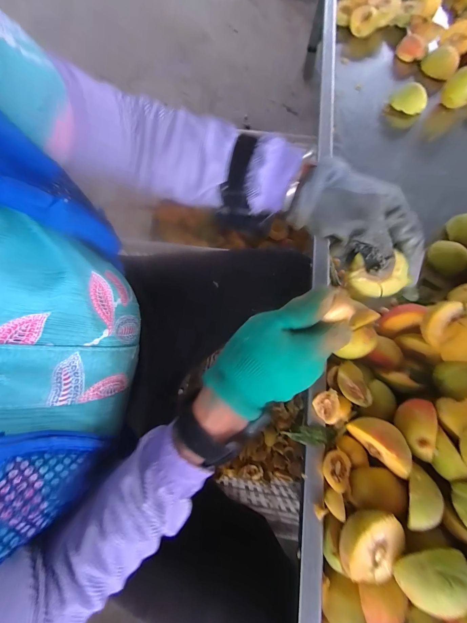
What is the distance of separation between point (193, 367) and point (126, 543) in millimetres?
187

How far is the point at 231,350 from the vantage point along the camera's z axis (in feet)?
0.694

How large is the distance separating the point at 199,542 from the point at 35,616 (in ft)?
0.704

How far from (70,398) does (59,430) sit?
0.022 meters

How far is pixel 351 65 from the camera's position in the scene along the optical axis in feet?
1.826

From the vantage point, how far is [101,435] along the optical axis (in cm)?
22.6

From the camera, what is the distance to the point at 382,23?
580 millimetres

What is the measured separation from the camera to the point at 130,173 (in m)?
0.274

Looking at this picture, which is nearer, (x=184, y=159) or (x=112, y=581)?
(x=112, y=581)

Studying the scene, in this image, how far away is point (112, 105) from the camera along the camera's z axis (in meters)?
0.239

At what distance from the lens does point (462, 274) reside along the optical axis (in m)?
0.407

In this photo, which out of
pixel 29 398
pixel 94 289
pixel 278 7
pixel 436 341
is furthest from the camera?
pixel 278 7

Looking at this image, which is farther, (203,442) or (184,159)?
(184,159)

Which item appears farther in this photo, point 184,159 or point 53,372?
point 184,159

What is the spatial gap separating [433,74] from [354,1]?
0.239 meters

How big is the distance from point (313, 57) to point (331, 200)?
132.8 centimetres

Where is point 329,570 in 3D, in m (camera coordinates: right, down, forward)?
(0.097, 0.262, 0.270)

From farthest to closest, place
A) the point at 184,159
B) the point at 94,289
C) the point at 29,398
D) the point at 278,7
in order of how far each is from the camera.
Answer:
the point at 278,7
the point at 184,159
the point at 94,289
the point at 29,398

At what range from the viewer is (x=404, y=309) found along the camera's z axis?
33.8 centimetres

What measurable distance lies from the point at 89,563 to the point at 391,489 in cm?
27.3

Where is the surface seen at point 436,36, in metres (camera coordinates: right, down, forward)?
(0.417, -0.564, 0.549)

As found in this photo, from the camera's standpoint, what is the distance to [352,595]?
0.257 metres

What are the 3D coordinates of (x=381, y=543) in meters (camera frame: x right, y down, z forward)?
(0.136, 0.213, 0.244)
